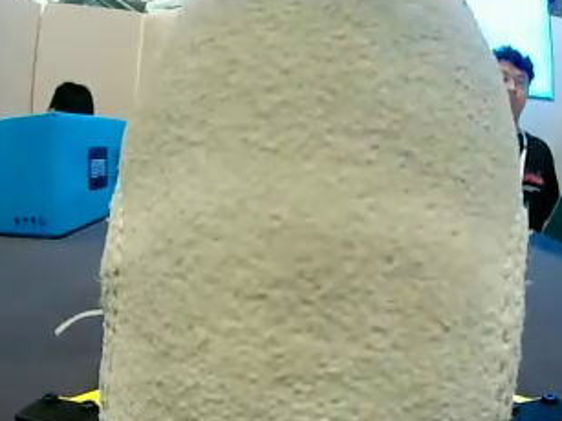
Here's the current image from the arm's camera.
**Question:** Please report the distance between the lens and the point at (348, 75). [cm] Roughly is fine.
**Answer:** Looks like 5 cm.

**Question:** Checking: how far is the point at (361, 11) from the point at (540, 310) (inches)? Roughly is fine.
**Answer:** Approximately 11 in.

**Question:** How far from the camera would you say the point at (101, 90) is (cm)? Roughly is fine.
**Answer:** It's about 246 cm away.

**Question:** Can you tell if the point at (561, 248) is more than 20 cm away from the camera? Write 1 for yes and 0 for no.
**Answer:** 1

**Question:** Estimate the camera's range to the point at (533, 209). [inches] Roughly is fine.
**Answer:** 46 in.

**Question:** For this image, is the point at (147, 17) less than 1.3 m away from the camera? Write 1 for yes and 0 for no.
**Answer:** 0

